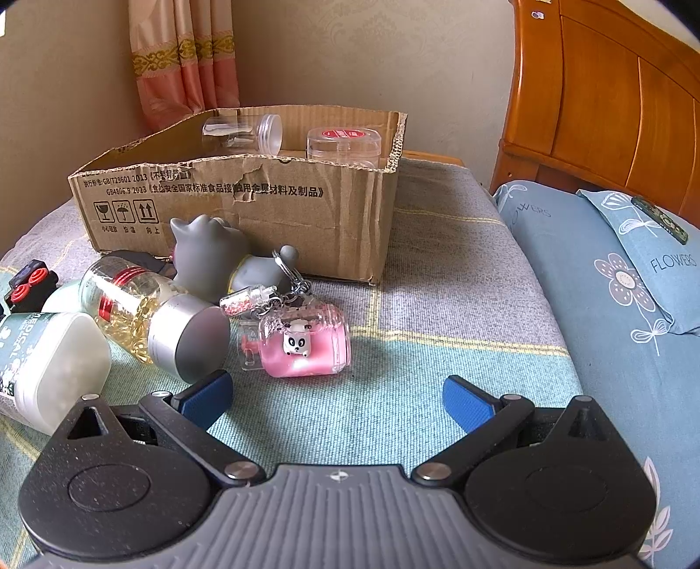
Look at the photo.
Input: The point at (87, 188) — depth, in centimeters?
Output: Around 18.5 cm.
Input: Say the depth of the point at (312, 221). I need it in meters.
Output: Around 0.179 m.
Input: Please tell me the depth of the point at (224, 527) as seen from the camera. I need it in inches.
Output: Around 1.5 in.
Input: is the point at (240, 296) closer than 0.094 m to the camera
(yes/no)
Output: No.
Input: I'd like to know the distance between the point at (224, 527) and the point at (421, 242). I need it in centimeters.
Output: Around 24.2 cm.
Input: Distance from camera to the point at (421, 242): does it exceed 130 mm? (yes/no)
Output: Yes.
